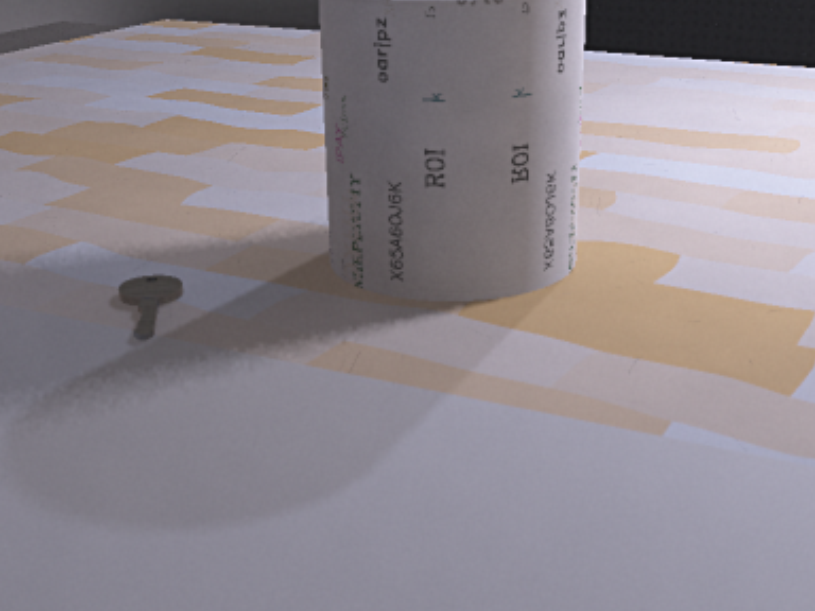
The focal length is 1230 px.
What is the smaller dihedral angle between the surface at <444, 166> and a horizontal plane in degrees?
90 degrees

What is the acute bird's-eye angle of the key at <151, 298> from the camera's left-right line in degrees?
73 degrees

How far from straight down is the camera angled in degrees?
69 degrees

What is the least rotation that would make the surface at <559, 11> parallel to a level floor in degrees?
90 degrees

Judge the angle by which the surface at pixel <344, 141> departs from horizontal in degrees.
90 degrees

